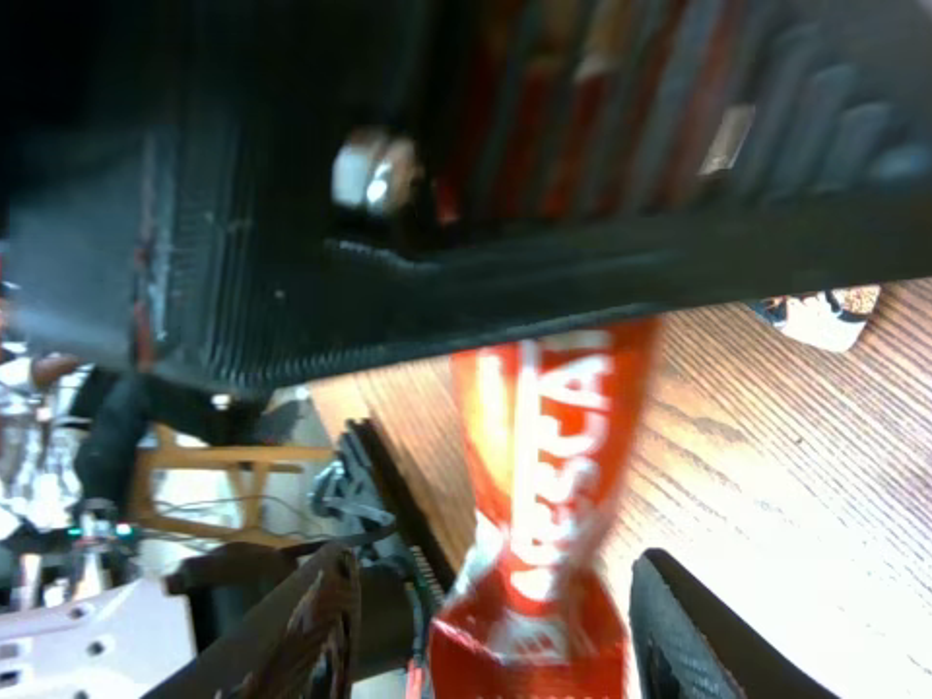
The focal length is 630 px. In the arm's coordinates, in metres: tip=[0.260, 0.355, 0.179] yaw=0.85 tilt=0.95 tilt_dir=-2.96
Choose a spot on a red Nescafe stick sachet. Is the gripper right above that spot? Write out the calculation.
Red Nescafe stick sachet: pixel (527, 637)
Going straight down, the gripper lands at: (895, 483)
Error right in the picture: about 0.006 m (measured parallel to the ground, though from here the point appears left of the landing spot)
Error up in the picture: about -0.007 m
Picture right, in the arm's axes = (cos(yaw), sin(yaw)) = (cos(0.85), sin(0.85)) = (0.660, 0.751)
Picture up, in the arm's axes = (-sin(yaw), cos(yaw)) = (-0.751, 0.660)
Move = error right * picture right + error up * picture up = 0.006 * (0.660, 0.751) + (-0.007) * (-0.751, 0.660) = (0.009, 0.000) m
Goal = tip + move = (0.260, 0.355) + (0.009, 0.000) = (0.269, 0.355) m
Distance to move = sqrt(0.009^2 + 0.000^2) = 0.009 m
Lined up (within 0.02 m)? 0.009 < 0.02, so yes
